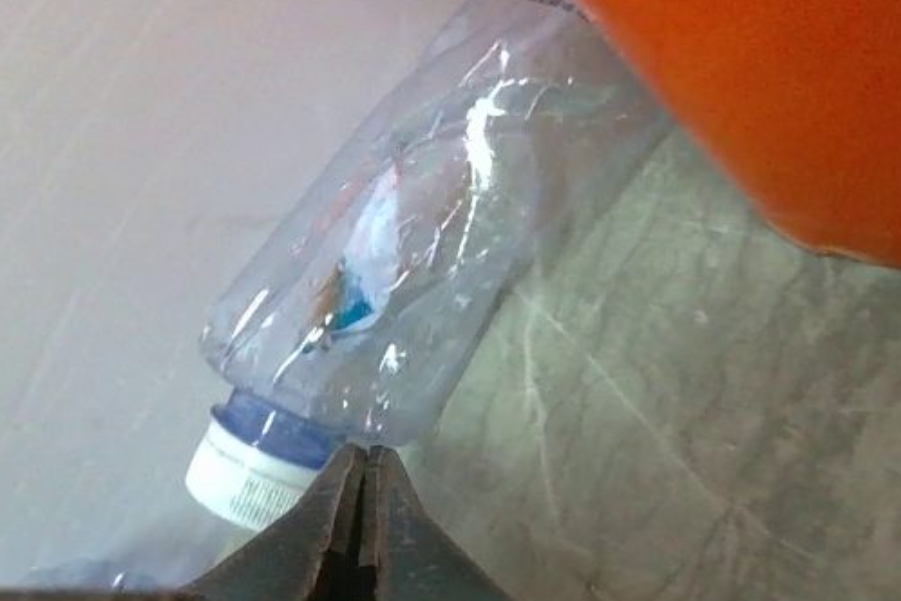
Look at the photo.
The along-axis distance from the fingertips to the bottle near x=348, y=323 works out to 3.3cm.
